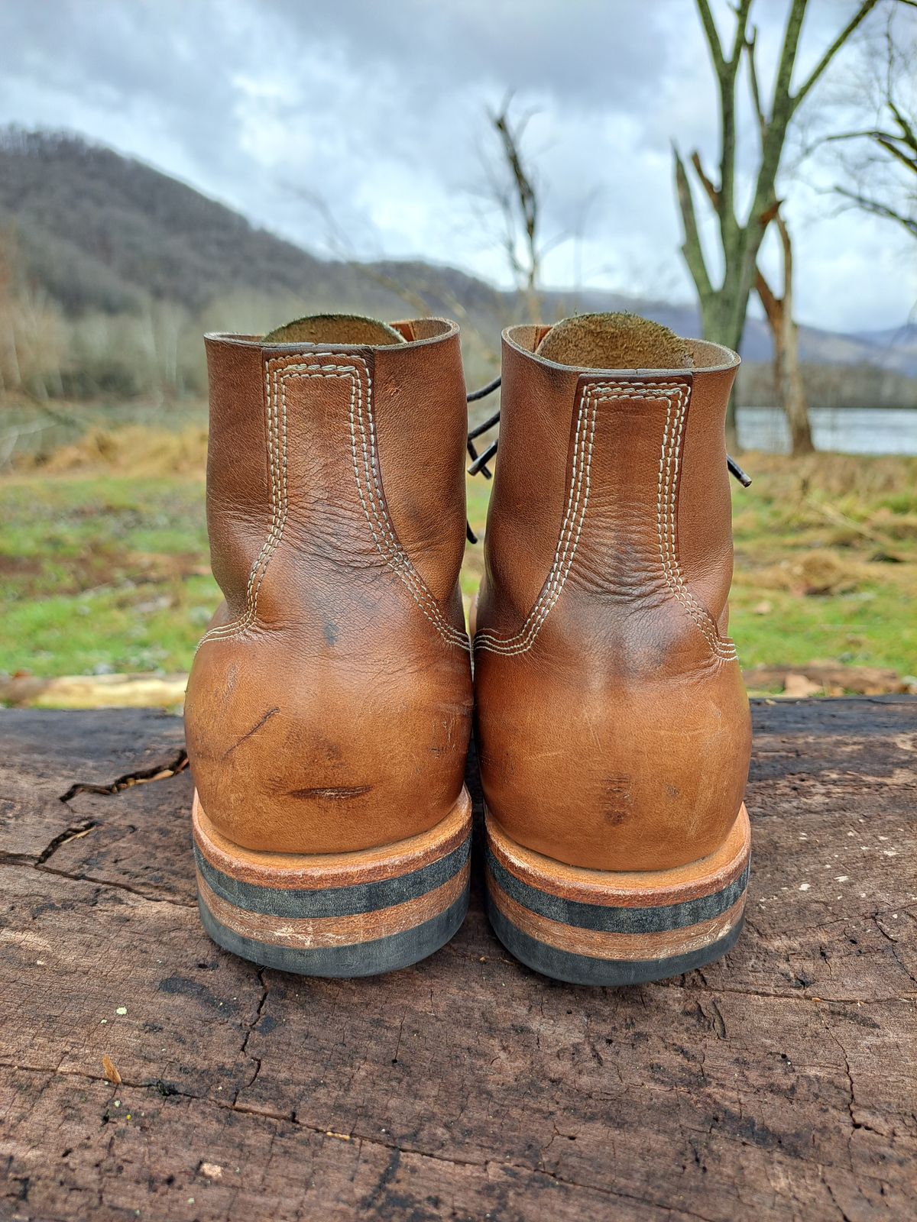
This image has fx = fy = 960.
I want to know how far the leather boot near (611,657) is from the camera. Use mm. Just the number. 266
In terms of distance to the camera, which is greater: the boot heel counter near (322,745) or the spot at pixel (892,915)? spot at pixel (892,915)
Tell me how far into the scene the spot at pixel (399,891) sits, measured from the camera. Use mm. Just the number. 269
How far off is the spot at pixel (19,951) from whoever took this picture (mm)? Just the number. 290
Distance from camera to the spot at pixel (598,484): does it exceed 200 mm? yep
